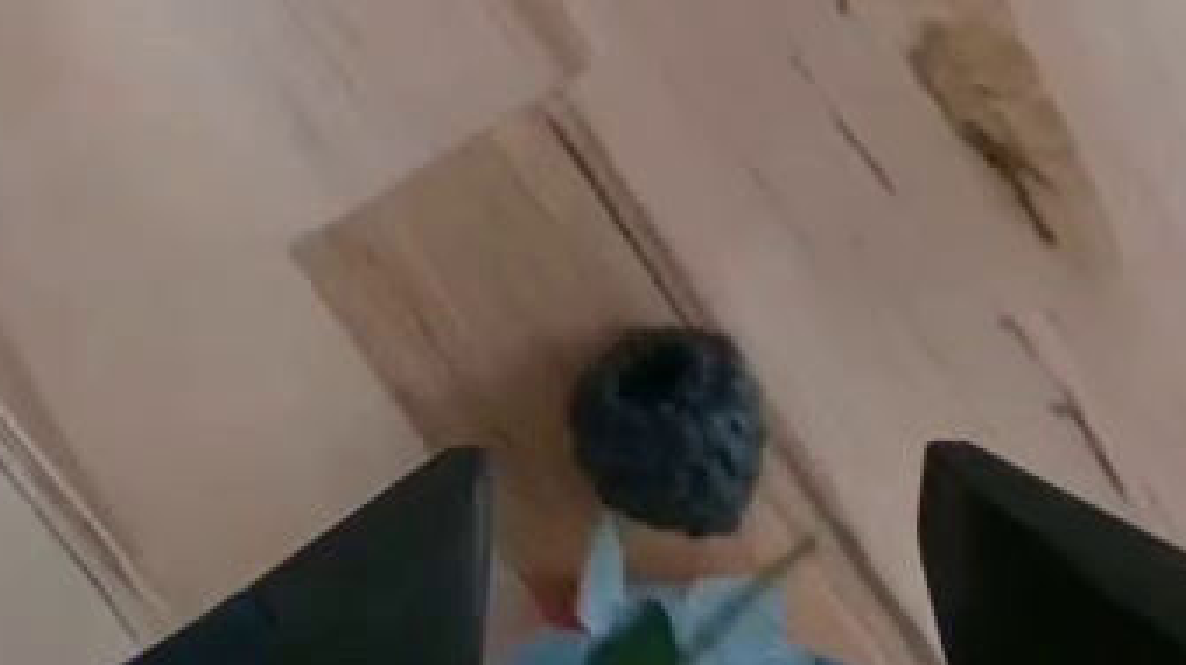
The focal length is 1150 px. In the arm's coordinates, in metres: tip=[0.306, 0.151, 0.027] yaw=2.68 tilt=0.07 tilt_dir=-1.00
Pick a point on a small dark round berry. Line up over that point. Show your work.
Small dark round berry: pixel (666, 425)
Going straight down, the gripper lands at: (713, 409)
Offset right in the picture ≈ -0.005 m
Offset up in the picture ≈ -0.001 m
Picture right, in the arm's axes = (cos(yaw), sin(yaw)) = (cos(2.68), sin(2.68)) = (-0.895, 0.445)
Picture up, in the arm's axes = (-sin(yaw), cos(yaw)) = (-0.445, -0.895)
Move = offset right × picture right + offset up × picture up = -0.005 × (-0.895, 0.445) + (-0.001) × (-0.445, -0.895) = (0.005, -0.001) m
Goal = tip + move = (0.306, 0.151) + (0.005, -0.001) = (0.311, 0.150) m
Distance to move = √(0.005² + (-0.001)²) = 0.005 m
Lined up already (within 0.02 m)? 0.005 < 0.02, so yes
